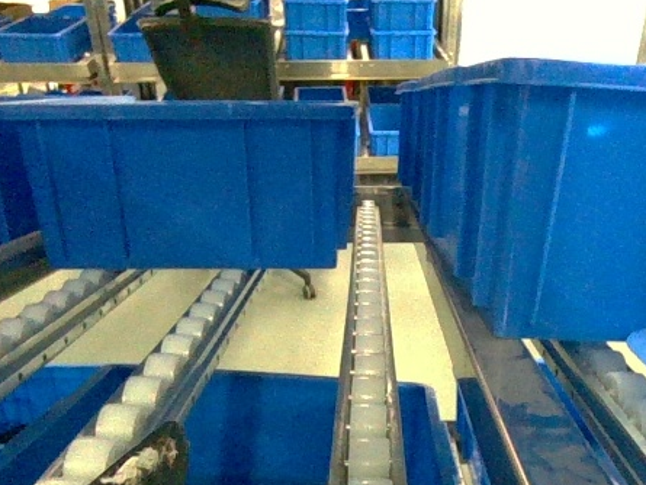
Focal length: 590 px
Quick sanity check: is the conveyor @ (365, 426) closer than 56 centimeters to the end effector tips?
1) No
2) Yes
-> 2)
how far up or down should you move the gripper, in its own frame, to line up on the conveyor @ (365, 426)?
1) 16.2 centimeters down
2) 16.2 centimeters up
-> 1)
